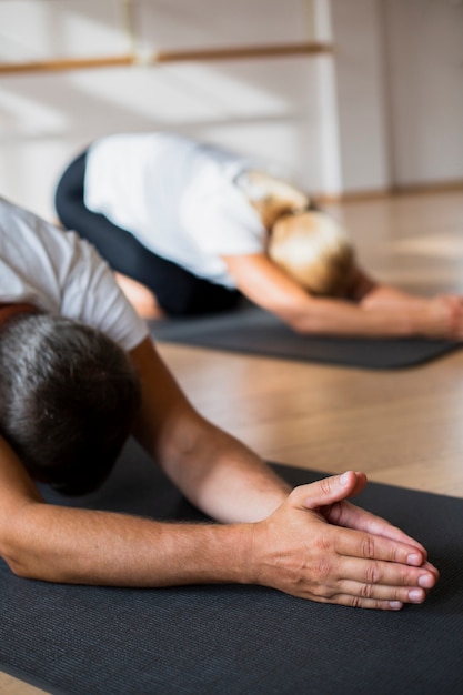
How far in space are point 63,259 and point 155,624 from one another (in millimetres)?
656

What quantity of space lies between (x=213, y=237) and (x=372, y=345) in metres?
0.52

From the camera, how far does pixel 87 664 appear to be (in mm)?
1159

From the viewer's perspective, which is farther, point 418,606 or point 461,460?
point 461,460

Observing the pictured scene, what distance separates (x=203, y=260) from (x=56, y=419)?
1.79 meters

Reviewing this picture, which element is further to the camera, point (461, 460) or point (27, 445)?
point (461, 460)

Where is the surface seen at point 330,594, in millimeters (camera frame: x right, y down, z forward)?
(116, 289, 1226)

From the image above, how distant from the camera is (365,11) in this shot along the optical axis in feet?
25.5

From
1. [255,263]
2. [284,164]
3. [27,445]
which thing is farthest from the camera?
[284,164]

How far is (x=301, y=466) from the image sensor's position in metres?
1.88

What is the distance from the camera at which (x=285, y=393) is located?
2455 millimetres

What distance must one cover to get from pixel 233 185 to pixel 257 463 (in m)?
1.46

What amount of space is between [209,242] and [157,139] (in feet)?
1.53

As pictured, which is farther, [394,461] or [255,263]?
[255,263]

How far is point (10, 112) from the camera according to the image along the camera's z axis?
683 cm

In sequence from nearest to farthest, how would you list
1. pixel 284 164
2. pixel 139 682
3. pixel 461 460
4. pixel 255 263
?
pixel 139 682 → pixel 461 460 → pixel 255 263 → pixel 284 164

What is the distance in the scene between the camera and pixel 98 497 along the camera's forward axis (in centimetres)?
173

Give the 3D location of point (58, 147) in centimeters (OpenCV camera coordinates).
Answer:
(-117, -135, 706)

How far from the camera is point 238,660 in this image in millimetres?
1144

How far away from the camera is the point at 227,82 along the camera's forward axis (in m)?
7.51

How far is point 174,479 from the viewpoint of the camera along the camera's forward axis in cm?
159

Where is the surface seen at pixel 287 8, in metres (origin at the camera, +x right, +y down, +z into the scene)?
(0.40, -2.44, 7.55)

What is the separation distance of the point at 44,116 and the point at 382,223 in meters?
2.45
